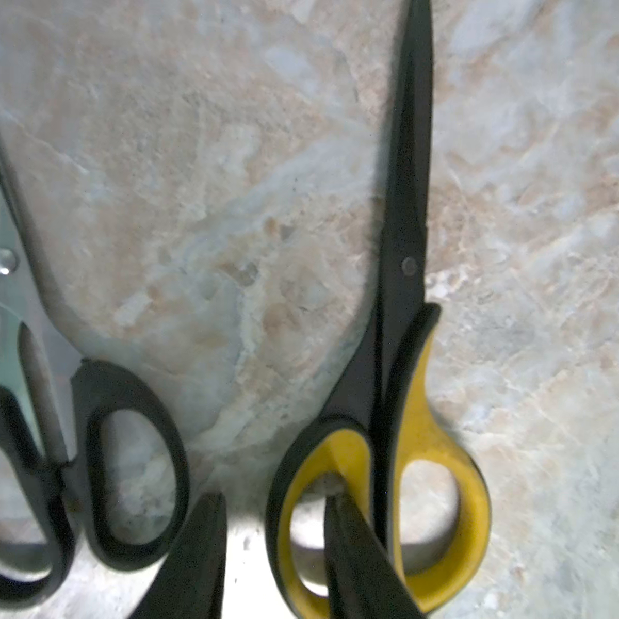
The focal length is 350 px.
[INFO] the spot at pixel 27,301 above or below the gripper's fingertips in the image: above
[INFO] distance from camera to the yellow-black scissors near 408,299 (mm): 97
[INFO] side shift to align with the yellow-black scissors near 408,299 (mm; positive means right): 37
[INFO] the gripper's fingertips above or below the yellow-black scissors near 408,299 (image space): below
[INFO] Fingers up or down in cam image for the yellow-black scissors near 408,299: up
